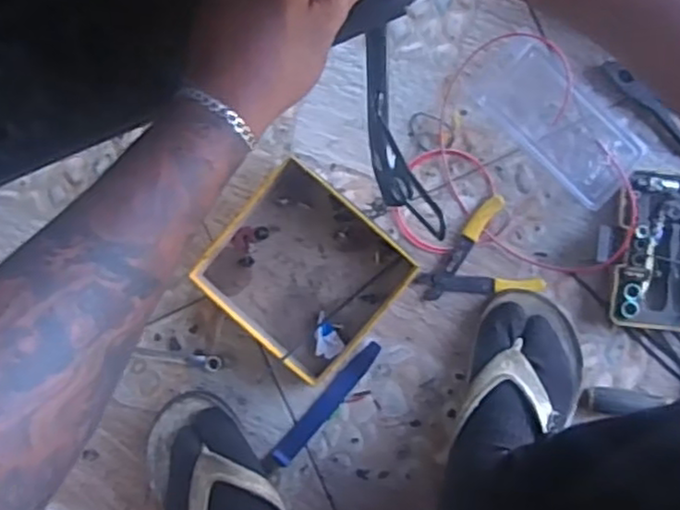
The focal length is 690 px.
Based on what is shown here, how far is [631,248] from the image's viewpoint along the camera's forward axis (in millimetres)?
676

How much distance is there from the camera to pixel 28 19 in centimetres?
43.5

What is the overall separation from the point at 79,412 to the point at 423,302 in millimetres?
466

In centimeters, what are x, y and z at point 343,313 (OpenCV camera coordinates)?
(0.3, 6.0, 70.3)

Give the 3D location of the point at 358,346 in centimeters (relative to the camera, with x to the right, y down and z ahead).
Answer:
(1.8, 9.3, 70.1)

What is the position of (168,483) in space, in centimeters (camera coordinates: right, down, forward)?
(-17.1, 22.9, 68.4)

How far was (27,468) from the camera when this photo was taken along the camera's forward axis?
0.267m

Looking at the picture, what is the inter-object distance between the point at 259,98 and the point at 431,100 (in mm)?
411

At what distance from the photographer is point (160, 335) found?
2.344 feet

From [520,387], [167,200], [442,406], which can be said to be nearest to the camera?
[167,200]

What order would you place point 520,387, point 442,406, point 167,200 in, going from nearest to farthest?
point 167,200 → point 520,387 → point 442,406

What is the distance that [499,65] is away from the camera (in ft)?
2.283

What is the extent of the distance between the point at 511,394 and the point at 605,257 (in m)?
0.167

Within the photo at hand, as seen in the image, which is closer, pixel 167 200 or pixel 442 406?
pixel 167 200

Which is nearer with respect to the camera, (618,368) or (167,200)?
(167,200)

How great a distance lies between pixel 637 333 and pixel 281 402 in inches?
14.60

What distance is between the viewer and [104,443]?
2.348ft

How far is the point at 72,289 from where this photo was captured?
0.937 feet

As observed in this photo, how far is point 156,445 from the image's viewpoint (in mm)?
693

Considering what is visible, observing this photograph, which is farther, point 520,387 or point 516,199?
point 516,199

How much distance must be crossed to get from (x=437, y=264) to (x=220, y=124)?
0.423 metres

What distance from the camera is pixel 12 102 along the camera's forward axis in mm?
436

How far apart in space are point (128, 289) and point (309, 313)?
0.414m
